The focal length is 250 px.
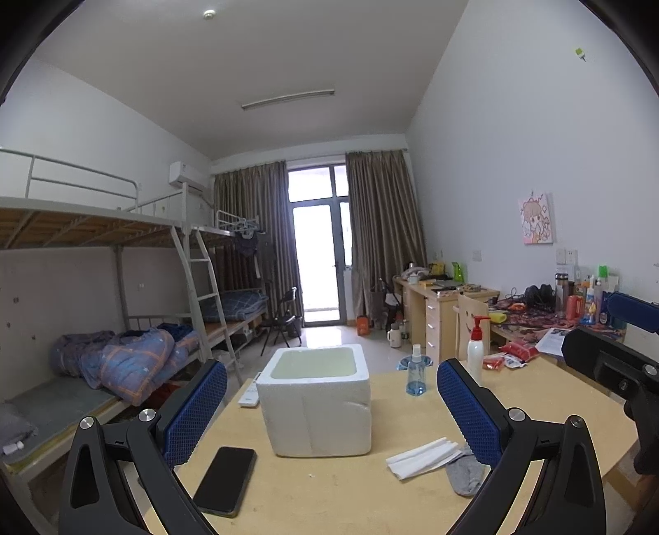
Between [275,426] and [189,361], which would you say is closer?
[275,426]

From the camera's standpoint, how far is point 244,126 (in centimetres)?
296.8

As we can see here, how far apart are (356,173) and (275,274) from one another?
6.584ft

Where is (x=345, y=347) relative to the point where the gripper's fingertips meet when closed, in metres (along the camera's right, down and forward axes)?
(0.028, 0.090, 0.376)

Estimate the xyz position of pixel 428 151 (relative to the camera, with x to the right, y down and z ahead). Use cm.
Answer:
(126.0, -176.4, 281.1)

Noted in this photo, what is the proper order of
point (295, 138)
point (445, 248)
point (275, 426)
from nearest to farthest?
point (275, 426), point (445, 248), point (295, 138)

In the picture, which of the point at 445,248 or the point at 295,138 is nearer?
the point at 445,248

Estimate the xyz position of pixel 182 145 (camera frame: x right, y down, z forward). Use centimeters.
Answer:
(-224.8, -213.6, 290.3)

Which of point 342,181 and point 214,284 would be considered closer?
point 214,284

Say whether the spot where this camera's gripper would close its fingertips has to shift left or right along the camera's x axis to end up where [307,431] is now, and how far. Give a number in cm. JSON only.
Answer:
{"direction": "left", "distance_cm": 3.9}

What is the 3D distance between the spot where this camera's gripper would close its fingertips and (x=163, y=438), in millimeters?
92

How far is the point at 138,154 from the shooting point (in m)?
2.015

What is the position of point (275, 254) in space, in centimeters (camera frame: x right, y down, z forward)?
(-86.4, -49.7, 381.6)

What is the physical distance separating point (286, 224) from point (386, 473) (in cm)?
378.8

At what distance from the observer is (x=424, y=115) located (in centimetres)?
259.7

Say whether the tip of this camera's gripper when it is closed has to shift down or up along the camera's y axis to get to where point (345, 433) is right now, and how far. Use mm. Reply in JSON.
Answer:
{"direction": "down", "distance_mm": 206}

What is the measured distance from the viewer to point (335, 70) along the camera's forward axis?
2.007m

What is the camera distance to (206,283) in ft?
11.805

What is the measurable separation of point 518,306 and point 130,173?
3.638 m

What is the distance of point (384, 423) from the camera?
1.523 ft

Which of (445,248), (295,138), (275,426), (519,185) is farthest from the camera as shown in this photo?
(295,138)

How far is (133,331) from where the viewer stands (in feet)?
5.966

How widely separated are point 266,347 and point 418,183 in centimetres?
320.6

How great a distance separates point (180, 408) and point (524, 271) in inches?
73.62

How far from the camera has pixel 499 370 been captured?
1.891 ft

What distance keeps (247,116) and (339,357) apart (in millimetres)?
3502

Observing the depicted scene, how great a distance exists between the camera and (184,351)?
5.191ft
